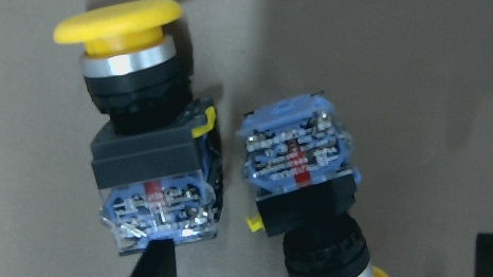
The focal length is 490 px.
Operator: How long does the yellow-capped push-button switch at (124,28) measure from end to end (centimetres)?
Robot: Approximately 3.9 cm
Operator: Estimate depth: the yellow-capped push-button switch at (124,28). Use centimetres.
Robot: Approximately 15.0 cm
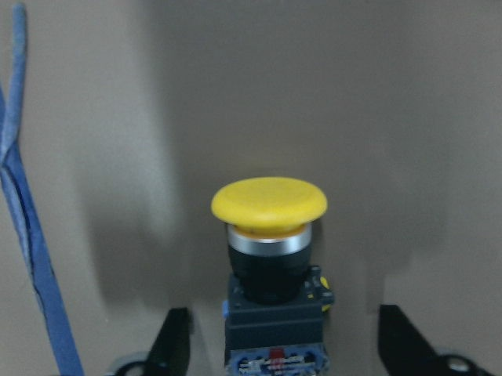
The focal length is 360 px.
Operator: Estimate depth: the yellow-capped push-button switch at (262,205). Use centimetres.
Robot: Approximately 12.2 cm
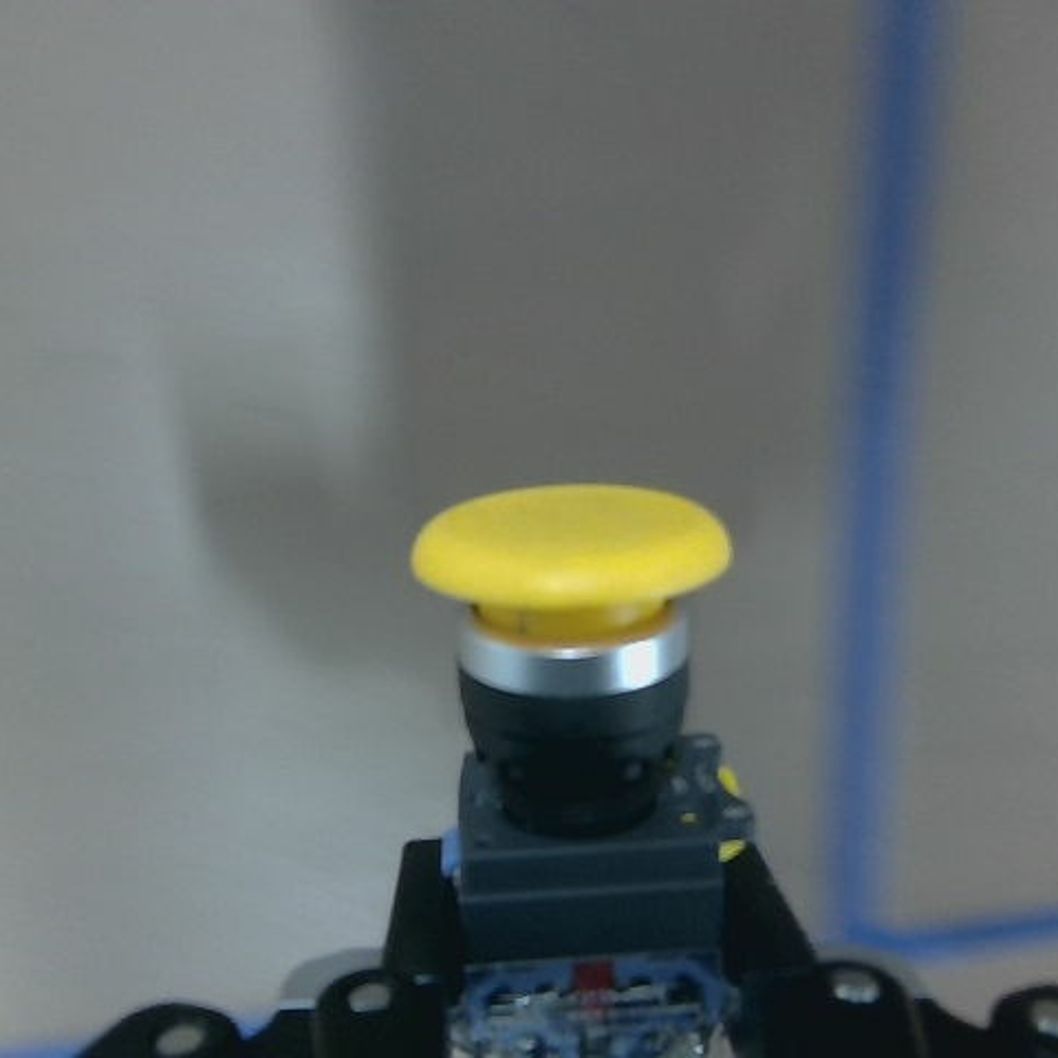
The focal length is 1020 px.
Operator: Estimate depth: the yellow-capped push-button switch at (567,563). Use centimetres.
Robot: Approximately 13.4 cm
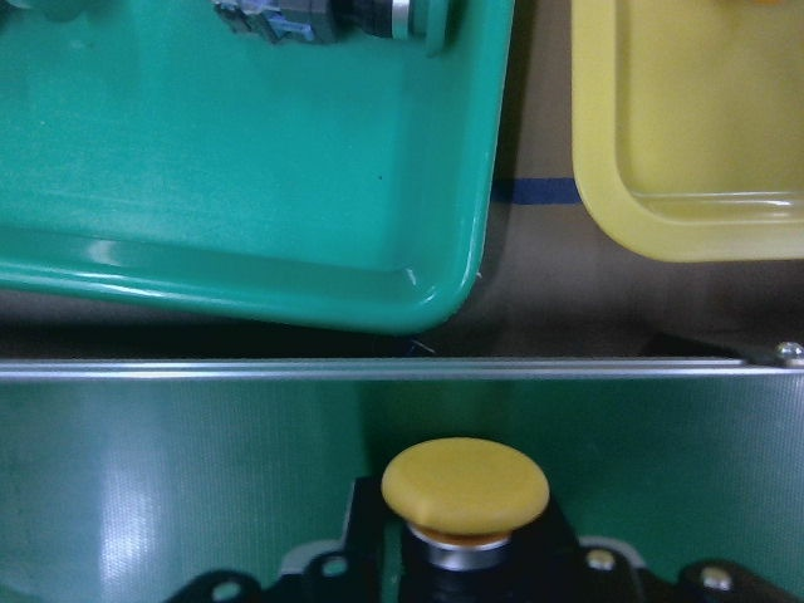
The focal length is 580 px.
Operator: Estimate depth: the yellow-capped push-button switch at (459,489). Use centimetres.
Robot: Approximately 13.2 cm
